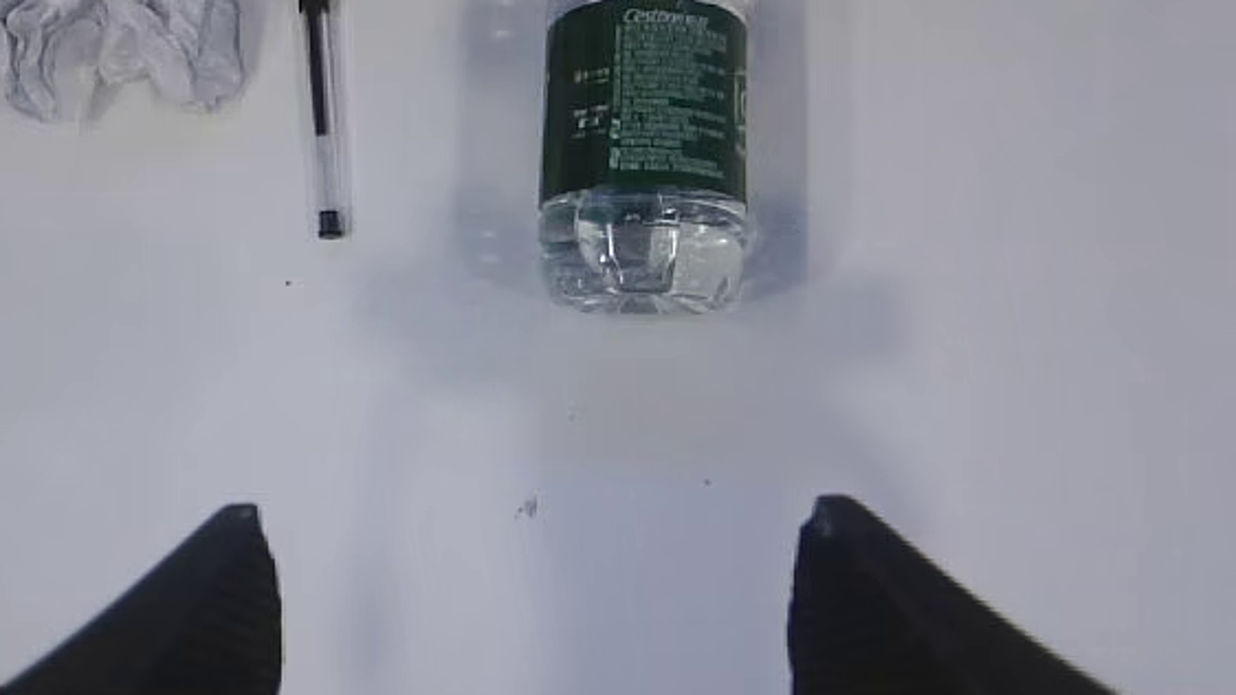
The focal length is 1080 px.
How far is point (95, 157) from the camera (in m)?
0.400
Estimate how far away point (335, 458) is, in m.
0.361
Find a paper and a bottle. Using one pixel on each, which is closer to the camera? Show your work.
Paper: at (115, 12), depth ≈ 36.2 cm
Bottle: at (647, 232), depth ≈ 29.1 cm
Compare the depths: 29.1 < 36.2
Closer: bottle
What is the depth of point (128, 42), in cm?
36.9
